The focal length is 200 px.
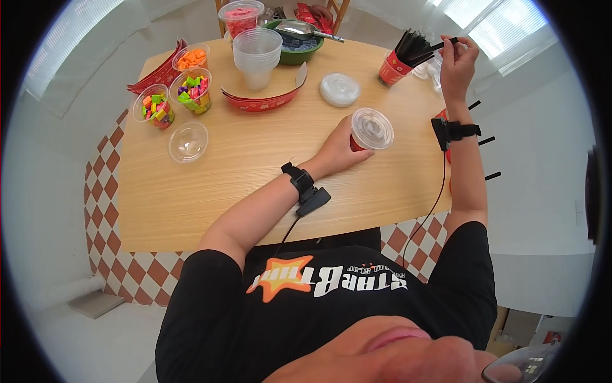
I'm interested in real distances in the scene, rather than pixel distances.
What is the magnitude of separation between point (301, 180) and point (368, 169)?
0.197 m

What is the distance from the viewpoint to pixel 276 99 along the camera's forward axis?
36.8cm

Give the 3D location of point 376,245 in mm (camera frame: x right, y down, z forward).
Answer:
(241, 161, 587)

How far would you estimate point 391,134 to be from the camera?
1.211ft

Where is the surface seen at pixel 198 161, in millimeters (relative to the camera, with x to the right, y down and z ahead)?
(-225, -74, 380)

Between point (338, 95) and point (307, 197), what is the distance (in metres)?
0.268

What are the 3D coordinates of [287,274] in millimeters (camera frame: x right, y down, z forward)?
(-19, 107, 251)

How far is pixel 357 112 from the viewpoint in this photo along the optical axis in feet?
1.148

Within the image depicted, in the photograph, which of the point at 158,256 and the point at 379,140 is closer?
the point at 379,140

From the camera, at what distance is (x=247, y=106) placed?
14.74 inches

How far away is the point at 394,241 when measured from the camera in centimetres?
123.2

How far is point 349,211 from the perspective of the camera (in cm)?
41.7

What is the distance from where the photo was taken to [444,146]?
0.320 meters

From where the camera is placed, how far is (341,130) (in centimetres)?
37.1

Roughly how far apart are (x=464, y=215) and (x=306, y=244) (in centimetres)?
39.0

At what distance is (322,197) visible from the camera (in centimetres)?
37.8

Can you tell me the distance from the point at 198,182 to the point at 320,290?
0.319 meters

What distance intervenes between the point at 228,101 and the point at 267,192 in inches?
10.04

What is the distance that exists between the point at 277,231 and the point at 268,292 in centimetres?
18.4
